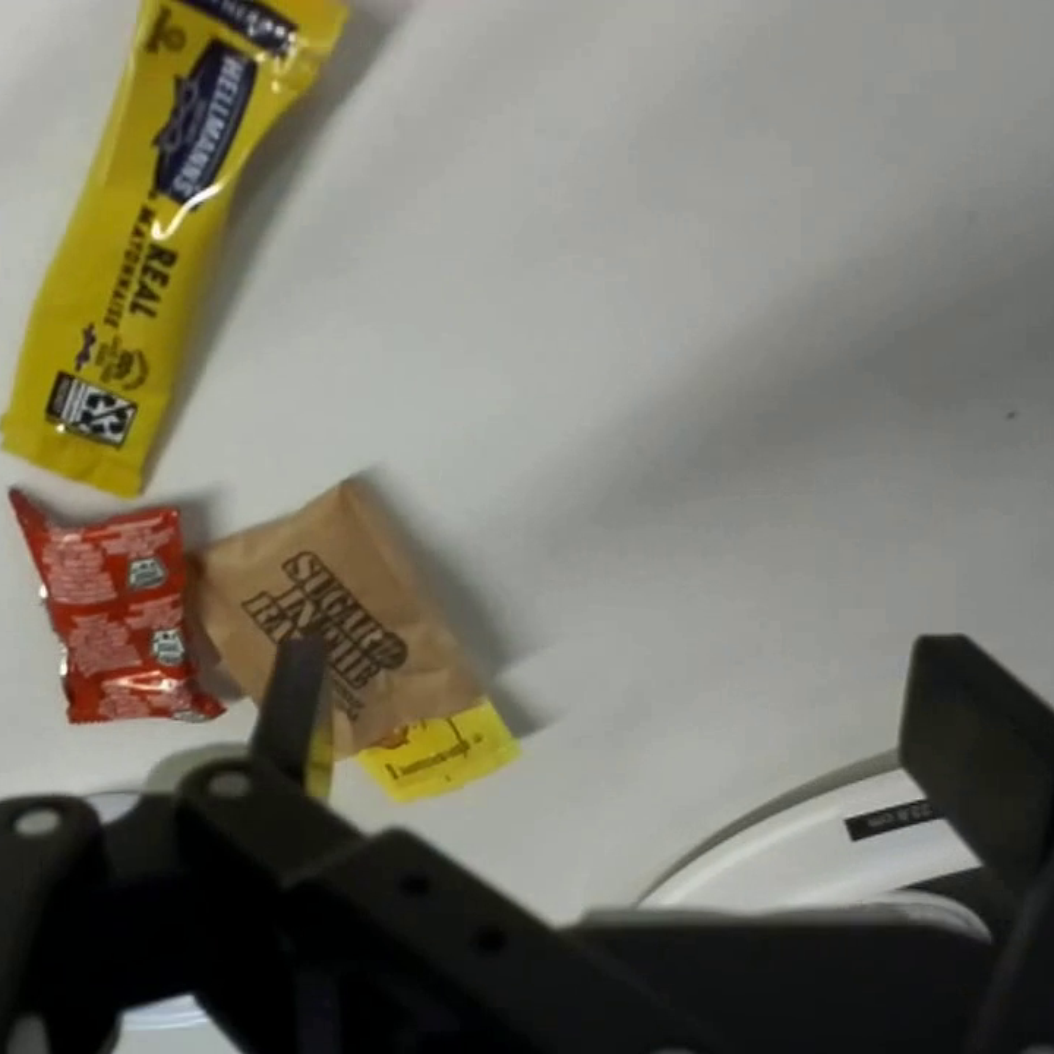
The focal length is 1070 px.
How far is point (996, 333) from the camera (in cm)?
21.1
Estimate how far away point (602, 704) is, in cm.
27.0
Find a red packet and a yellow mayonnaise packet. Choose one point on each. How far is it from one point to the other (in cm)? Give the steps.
Red packet: at (125, 630), depth ≈ 23.6 cm
Yellow mayonnaise packet: at (139, 242), depth ≈ 18.2 cm
Difference in the image plane ≈ 7.3 cm
Depth difference = 23.6 - 18.2 = 5.4 cm
Distance = √(difference in the image plane² + depth difference²) = √(7.3² + 5.4²) = 9.1 cm
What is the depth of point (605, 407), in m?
0.216
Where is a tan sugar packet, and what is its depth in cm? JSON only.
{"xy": [330, 600], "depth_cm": 22.9}
